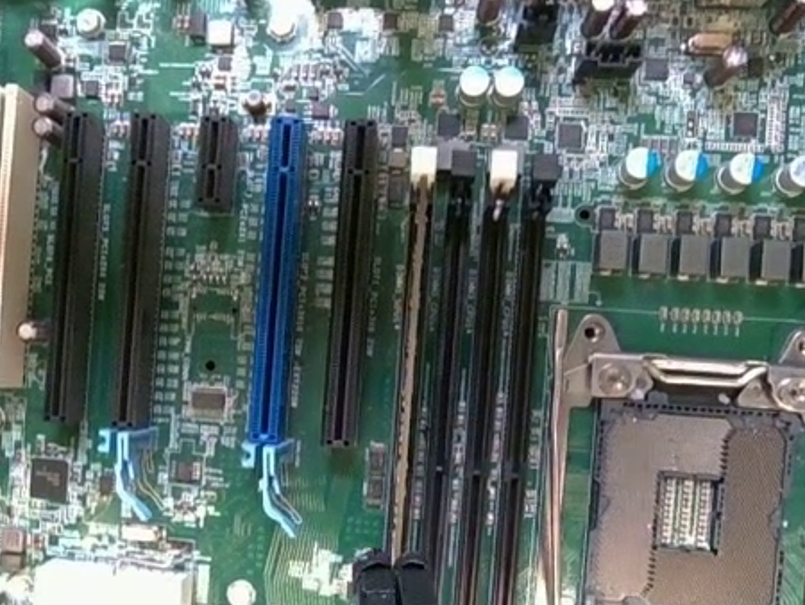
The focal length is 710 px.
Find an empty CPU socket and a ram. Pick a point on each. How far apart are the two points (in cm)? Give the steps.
Empty CPU socket: at (696, 512), depth ≈ 19.1 cm
Ram: at (408, 358), depth ≈ 19.8 cm
Offset in the image plane ≈ 8.9 cm
Depth offset = 19.8 − 19.1 = 0.7 cm
Total distance = √(offset in the image plane² + depth offset²) = √(8.9² + 0.7²) = 8.9 cm
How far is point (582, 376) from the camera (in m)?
0.194
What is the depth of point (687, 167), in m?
0.184
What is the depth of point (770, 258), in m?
0.183
